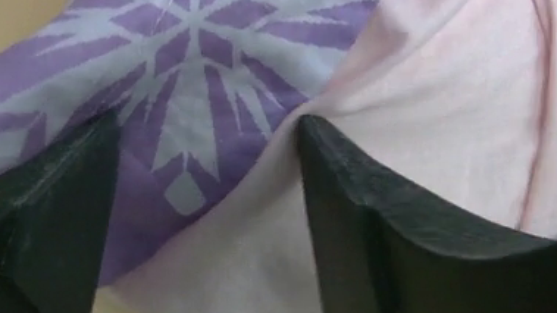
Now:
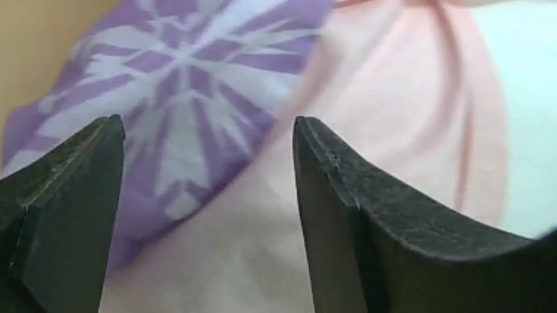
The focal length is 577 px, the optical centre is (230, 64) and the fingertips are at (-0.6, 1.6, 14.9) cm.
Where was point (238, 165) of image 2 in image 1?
[259, 149]
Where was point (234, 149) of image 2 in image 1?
[255, 130]
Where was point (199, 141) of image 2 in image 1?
[211, 113]
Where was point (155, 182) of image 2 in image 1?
[154, 150]
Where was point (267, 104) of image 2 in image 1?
[301, 83]
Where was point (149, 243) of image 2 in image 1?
[160, 243]
